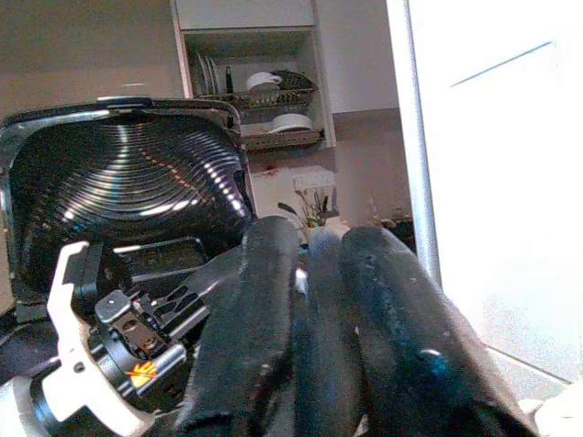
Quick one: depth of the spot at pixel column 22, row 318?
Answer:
It's about 62 centimeters away.
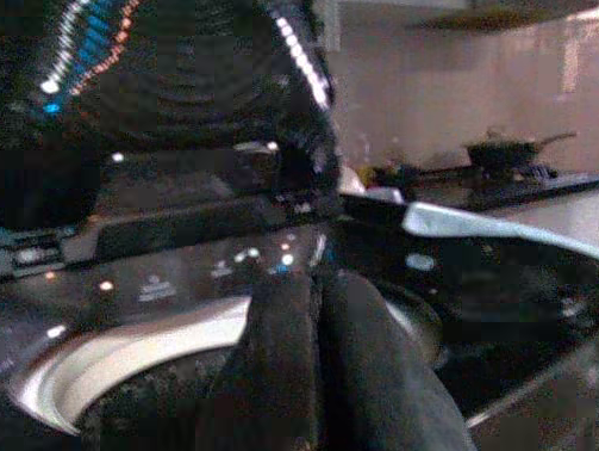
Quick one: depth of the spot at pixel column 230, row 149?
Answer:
It's about 55 centimeters away.
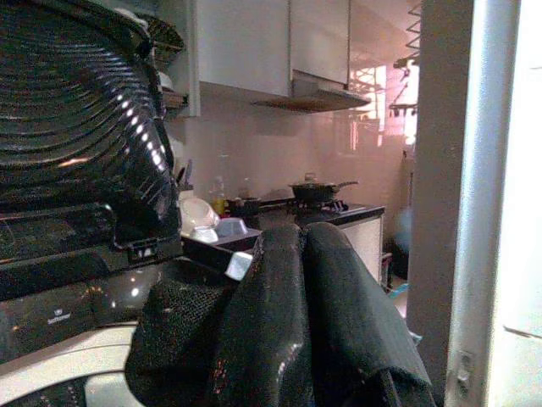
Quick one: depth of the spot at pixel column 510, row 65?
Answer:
It's about 32 centimeters away.
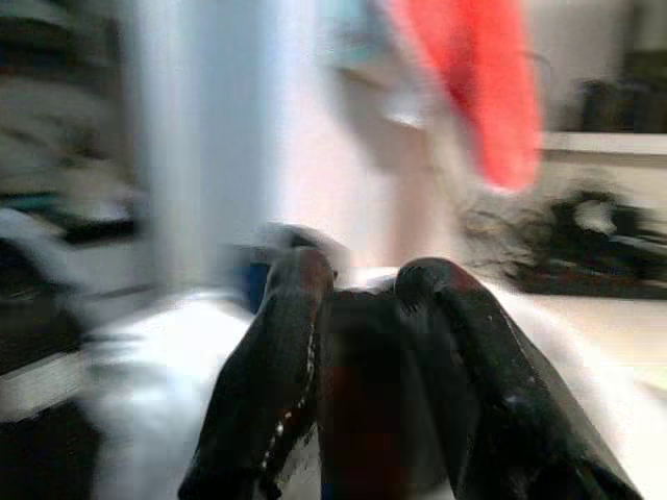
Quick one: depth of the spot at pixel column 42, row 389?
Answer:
It's about 41 centimeters away.
